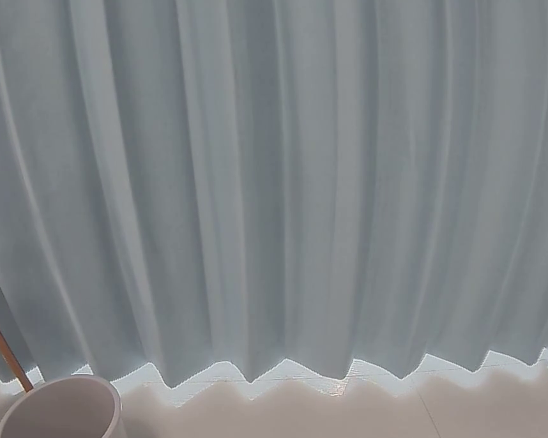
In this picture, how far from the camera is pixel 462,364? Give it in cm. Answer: 81.1
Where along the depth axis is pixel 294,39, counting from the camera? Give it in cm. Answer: 59.8
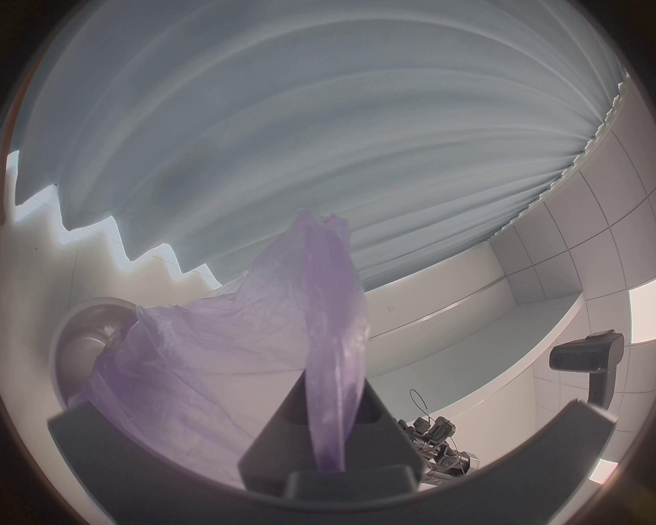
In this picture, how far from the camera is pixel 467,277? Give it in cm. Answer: 200.9
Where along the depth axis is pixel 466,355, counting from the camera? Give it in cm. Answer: 170.3
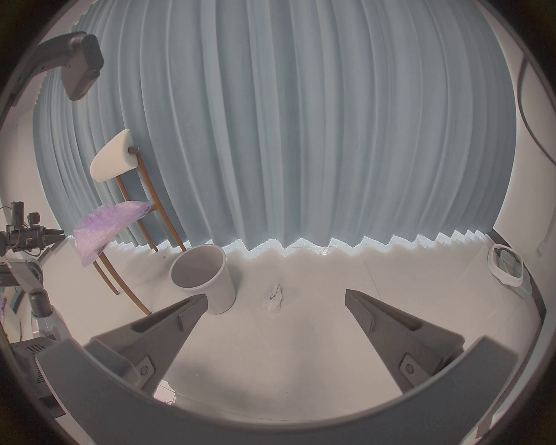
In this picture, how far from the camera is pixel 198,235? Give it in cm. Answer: 92.3
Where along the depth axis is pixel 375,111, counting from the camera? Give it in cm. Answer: 45.7
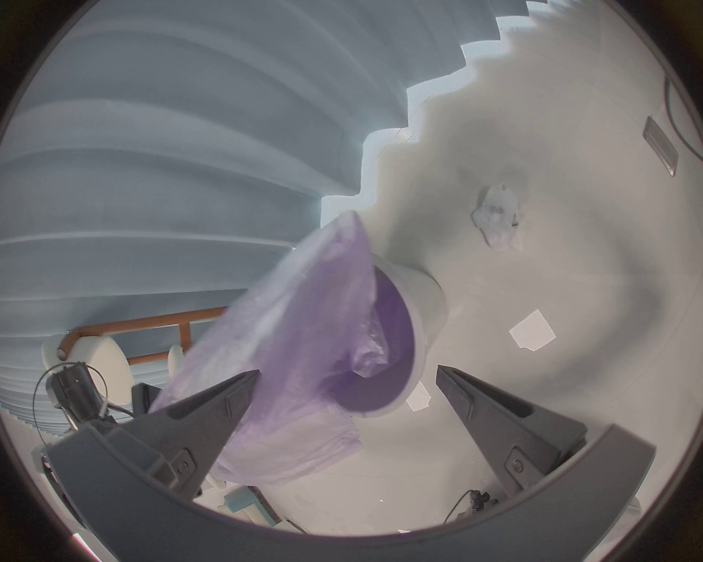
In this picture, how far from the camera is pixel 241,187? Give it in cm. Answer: 36.6
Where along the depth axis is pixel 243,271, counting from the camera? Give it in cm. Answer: 53.9
